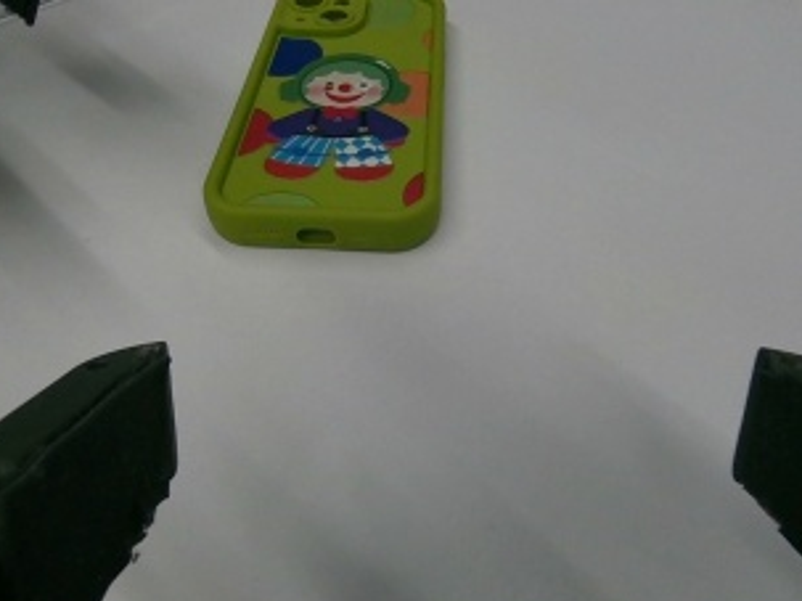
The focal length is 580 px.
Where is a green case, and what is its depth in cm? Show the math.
Position in the image: (324, 170)
Edge pixels: (230, 120), (439, 126)
Apparent size = sqrt((439 - 230)^2 + (126 - 120)^2) = 209 px
Physical size ≈ 7.4 cm
Distance = focal length * physical size / apparent size = 580 * 7.4 / 209 = 20.5 cm
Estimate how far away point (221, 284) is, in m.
0.177
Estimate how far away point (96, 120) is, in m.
0.228
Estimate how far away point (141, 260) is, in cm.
18.3
